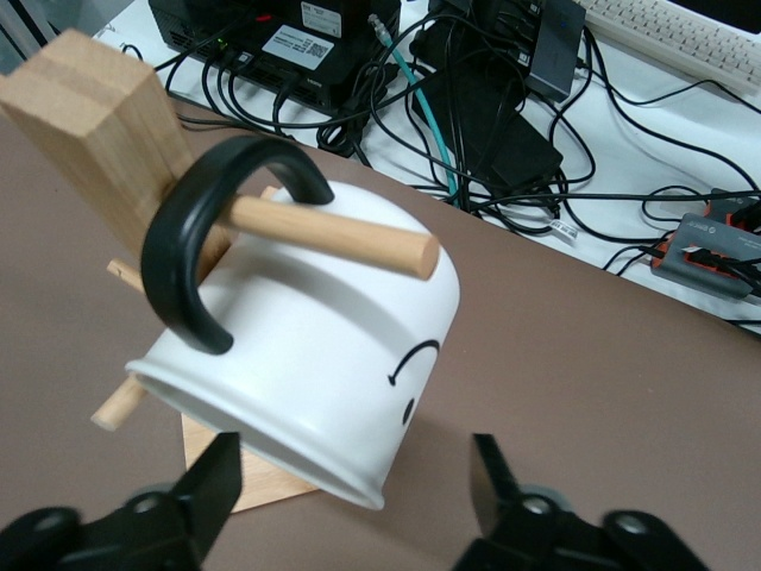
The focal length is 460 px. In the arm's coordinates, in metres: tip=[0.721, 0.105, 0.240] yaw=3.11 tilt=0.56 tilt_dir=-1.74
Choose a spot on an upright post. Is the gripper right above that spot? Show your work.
Upright post: pixel (89, 113)
Going straight down, the gripper lands at: (355, 464)
Error right in the picture: about -0.059 m
Error up in the picture: about 0.061 m
Picture right, in the arm's axes = (cos(yaw), sin(yaw)) = (cos(3.11), sin(3.11)) = (-1.000, 0.032)
Picture up, in the arm's axes = (-sin(yaw), cos(yaw)) = (-0.032, -1.000)
Move = error right * picture right + error up * picture up = -0.059 * (-1.000, 0.032) + 0.061 * (-0.032, -1.000) = (0.057, -0.063) m
Target = tip + move = (0.721, 0.105) + (0.057, -0.063) = (0.778, 0.042) m
Length of the move = sqrt(0.057^2 + (-0.063)^2) = 0.085 m
Lined up (within 0.02 m)? 0.085 >= 0.02, so no
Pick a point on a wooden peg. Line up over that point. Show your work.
Wooden peg: pixel (339, 236)
Going straight down, the gripper lands at: (355, 464)
Error right in the picture: about -0.005 m
Error up in the picture: about 0.038 m
Picture right, in the arm's axes = (cos(yaw), sin(yaw)) = (cos(3.11), sin(3.11)) = (-1.000, 0.032)
Picture up, in the arm's axes = (-sin(yaw), cos(yaw)) = (-0.032, -1.000)
Move = error right * picture right + error up * picture up = -0.005 * (-1.000, 0.032) + 0.038 * (-0.032, -1.000) = (0.004, -0.038) m
Target = tip + move = (0.721, 0.105) + (0.004, -0.038) = (0.725, 0.067) m
Length of the move = sqrt(0.004^2 + (-0.038)^2) = 0.038 m
Lined up to begin with (within 0.02 m)? 0.038 >= 0.02, so no
